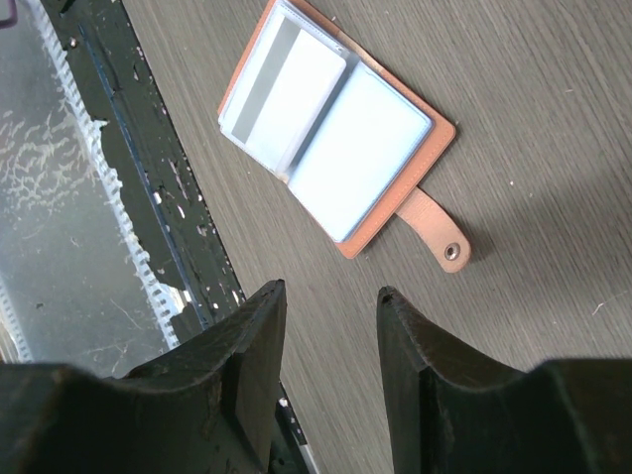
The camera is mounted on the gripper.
**Can you tell how far the spot at pixel [430, 167] is from the camera?
(A) 50.6 cm
(B) 24.0 cm**
(B) 24.0 cm

**If I'm looking through this camera, how far away is the spot at pixel [351, 109]?
(A) 13.7 cm
(B) 25.9 cm**
(B) 25.9 cm

**The spot at pixel [277, 256] vs the spot at pixel [403, 270], which is nearer the lens?
(A) the spot at pixel [403, 270]
(B) the spot at pixel [277, 256]**
(A) the spot at pixel [403, 270]

**The spot at pixel [403, 270] to the spot at pixel [212, 246], how far?
(A) 17.6 cm
(B) 12.2 cm**
(A) 17.6 cm

